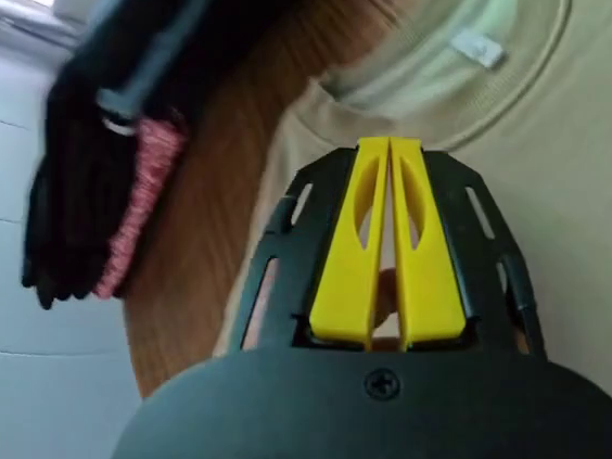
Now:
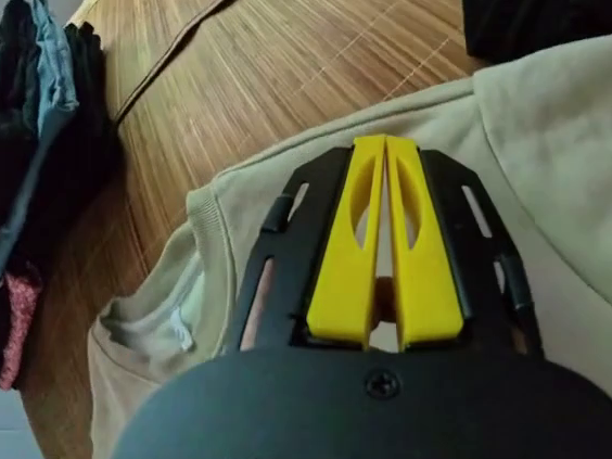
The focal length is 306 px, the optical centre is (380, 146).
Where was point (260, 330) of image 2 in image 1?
on the gripper
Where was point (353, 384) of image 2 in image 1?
on the gripper
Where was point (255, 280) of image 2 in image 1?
on the gripper
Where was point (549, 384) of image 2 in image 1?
on the gripper
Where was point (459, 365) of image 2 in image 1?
on the gripper
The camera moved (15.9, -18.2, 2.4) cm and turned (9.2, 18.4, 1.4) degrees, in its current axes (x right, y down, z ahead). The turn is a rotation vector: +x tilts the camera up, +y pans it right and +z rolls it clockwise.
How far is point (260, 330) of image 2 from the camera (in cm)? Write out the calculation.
Match in image 1: it moves with the camera, so can't triangulate
Depth ≈ 5.9 cm
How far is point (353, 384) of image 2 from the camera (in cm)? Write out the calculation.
Match in image 1: it moves with the camera, so can't triangulate
Depth ≈ 4.6 cm
